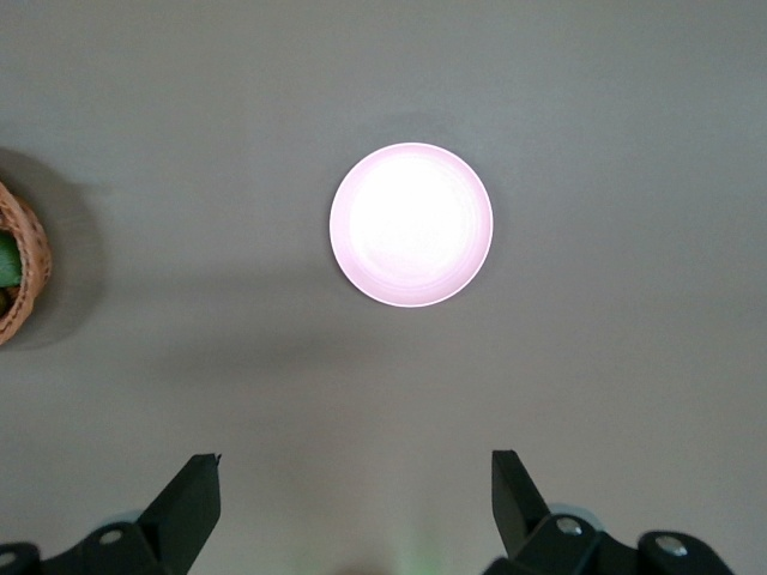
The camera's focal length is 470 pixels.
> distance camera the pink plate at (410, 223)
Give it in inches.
About 22.6 in from the camera.
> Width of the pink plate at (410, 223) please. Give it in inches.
7.9 in
